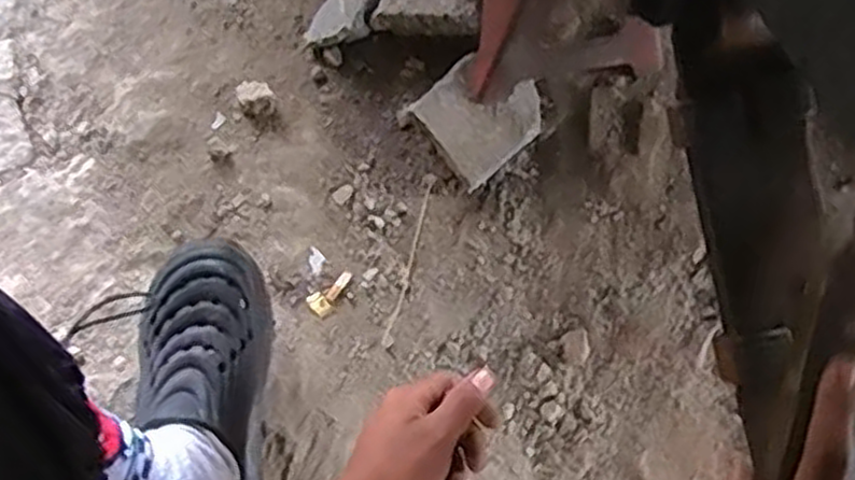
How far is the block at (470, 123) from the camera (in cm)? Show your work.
Opposite edges: (444, 159), (533, 80)
Physical size ~ 11.3 cm
Size in the image = sqrt((533 - 444)**2 + (159 - 80)**2) = 119 px
Focal length ~ 830 px
Depth = focal length * physical size / size in the image = 830 * 11.3 / 119 = 78.8 cm
